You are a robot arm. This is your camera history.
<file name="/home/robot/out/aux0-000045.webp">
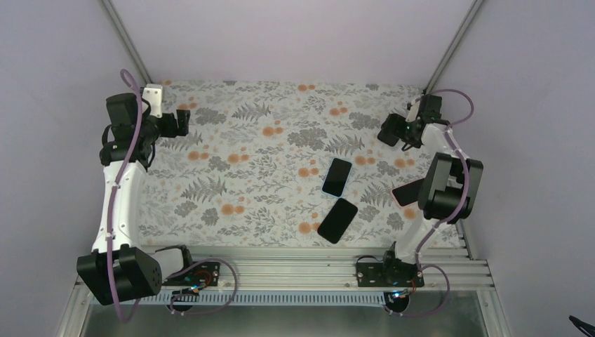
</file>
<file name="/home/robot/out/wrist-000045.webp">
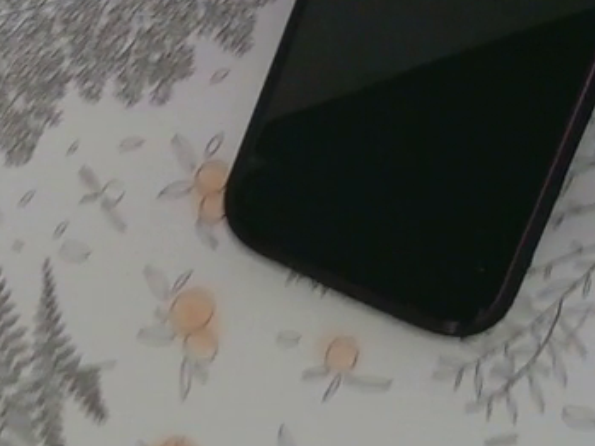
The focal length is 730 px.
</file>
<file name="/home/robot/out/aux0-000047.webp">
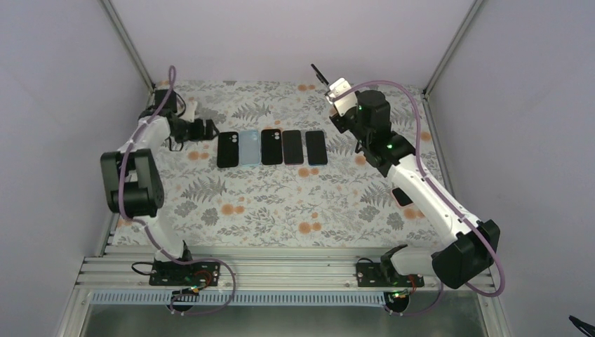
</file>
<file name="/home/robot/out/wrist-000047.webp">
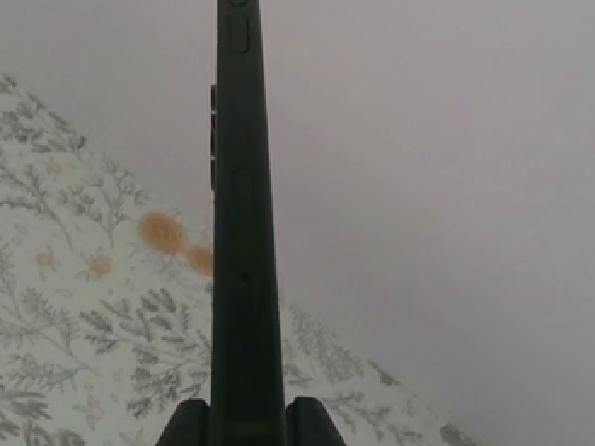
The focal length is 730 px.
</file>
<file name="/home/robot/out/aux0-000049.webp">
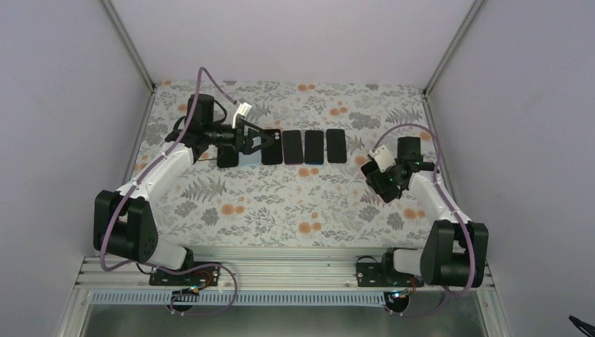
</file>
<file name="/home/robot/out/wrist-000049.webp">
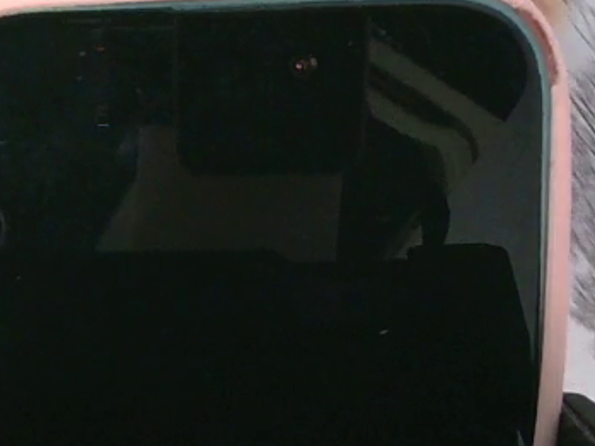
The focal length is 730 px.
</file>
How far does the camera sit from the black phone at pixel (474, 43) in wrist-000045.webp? ~17.4 cm.
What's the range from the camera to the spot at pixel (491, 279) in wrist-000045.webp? ~17.3 cm.
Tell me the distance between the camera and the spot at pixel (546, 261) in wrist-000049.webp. ~8.8 cm.
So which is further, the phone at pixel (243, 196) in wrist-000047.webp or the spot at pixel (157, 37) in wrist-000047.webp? The spot at pixel (157, 37) in wrist-000047.webp.
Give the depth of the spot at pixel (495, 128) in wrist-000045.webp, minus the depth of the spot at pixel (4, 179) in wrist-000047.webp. -35.1 cm.
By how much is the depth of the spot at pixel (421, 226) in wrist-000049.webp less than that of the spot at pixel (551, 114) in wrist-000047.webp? 36.3 cm.
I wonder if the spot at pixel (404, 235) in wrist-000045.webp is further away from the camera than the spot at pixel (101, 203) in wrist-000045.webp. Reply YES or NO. NO.
